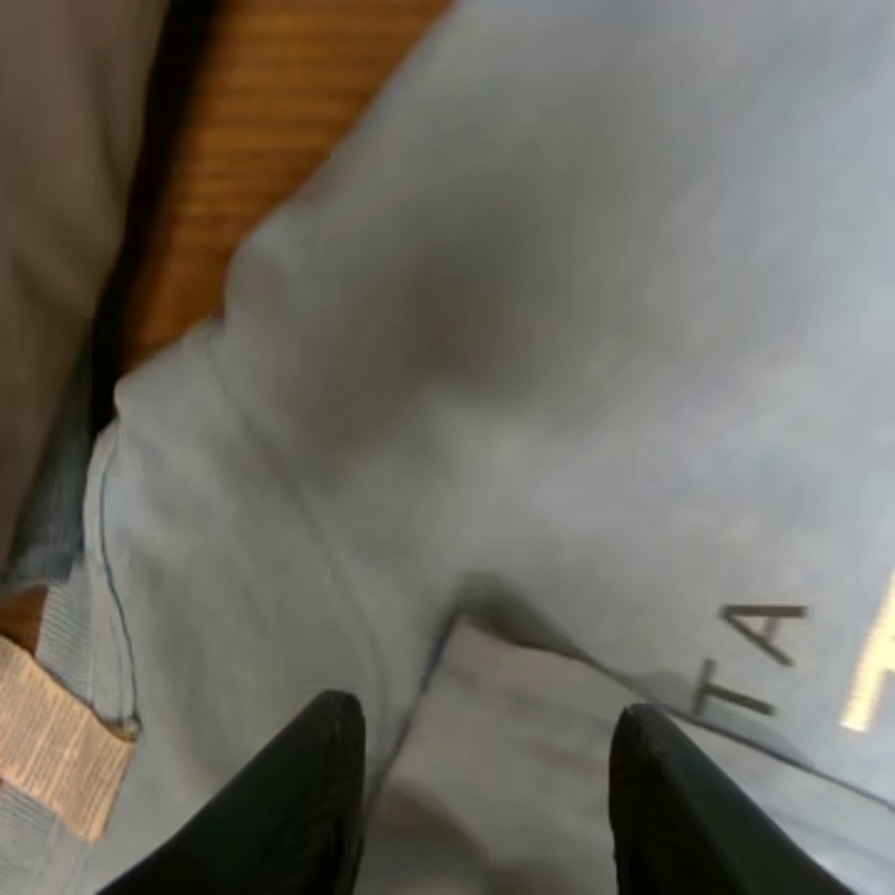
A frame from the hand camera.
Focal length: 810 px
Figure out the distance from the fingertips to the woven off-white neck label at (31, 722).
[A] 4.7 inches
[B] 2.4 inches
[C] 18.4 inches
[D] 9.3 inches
[A] 4.7 inches
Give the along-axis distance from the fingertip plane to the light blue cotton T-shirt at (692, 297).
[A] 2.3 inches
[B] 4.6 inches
[A] 2.3 inches
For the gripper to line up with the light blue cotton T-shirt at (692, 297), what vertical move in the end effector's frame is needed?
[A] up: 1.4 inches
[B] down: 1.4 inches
[A] up: 1.4 inches
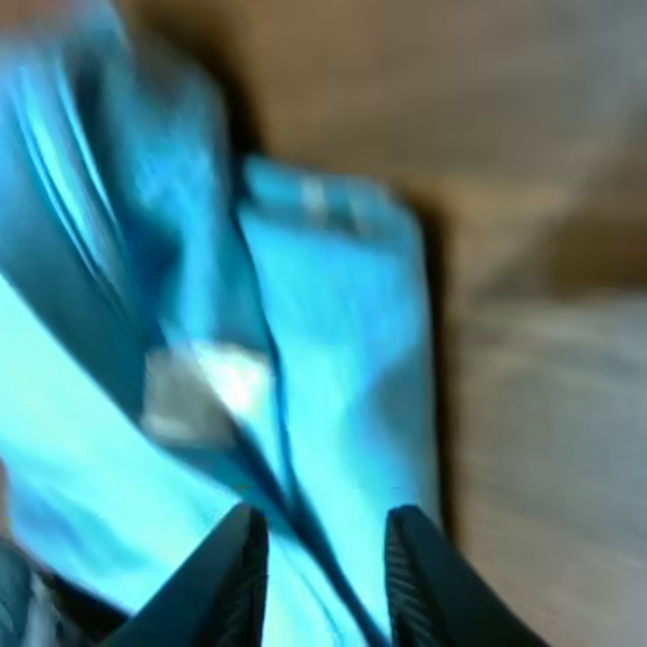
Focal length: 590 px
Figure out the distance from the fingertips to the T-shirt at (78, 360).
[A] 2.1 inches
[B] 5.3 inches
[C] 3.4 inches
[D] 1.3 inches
[C] 3.4 inches
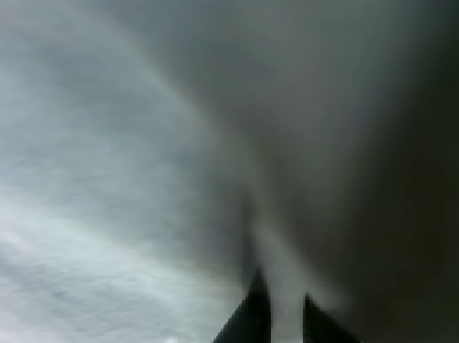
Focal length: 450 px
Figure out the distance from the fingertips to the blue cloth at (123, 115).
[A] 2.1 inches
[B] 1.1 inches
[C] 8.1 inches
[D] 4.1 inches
[A] 2.1 inches
